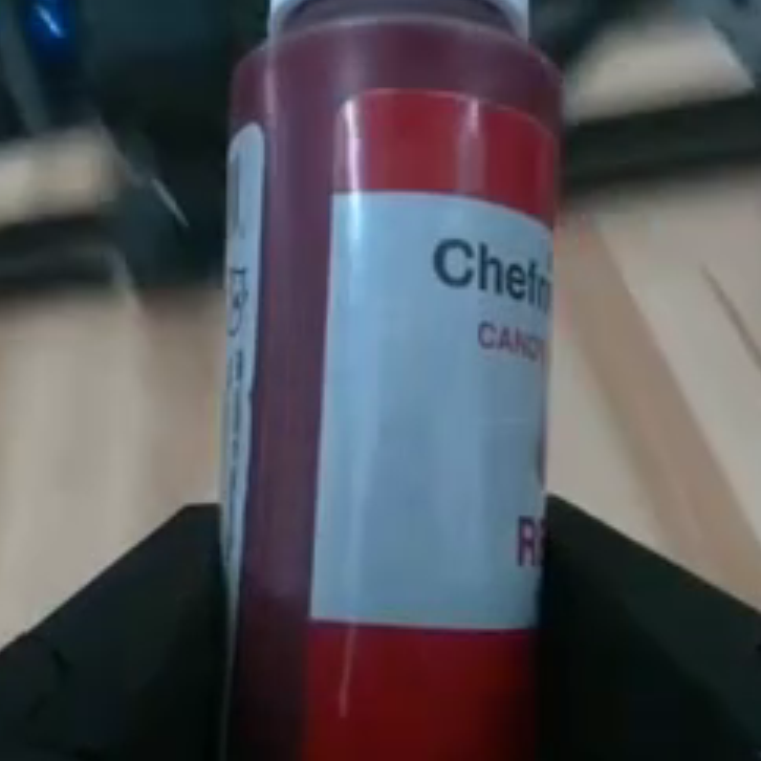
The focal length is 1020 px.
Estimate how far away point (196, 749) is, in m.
0.085
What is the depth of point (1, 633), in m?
0.442
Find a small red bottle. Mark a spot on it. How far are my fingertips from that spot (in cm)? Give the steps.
Where the fingertips would meet: at (378, 539), depth ≈ 11.0 cm
Small red bottle: at (397, 89), depth ≈ 9.1 cm
Ahead = object depth - fingertip depth = 9.1 - 11.0 = -1.9 cm
Right of the fingertips ≈ 0.0 cm
Down from the fingertips ≈ -4.3 cm
Straight-line distance = √(ahead² + right² + down²) = √((-1.9)² + 0.0² + (-4.3)²) = 4.7 cm
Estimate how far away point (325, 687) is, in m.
0.083
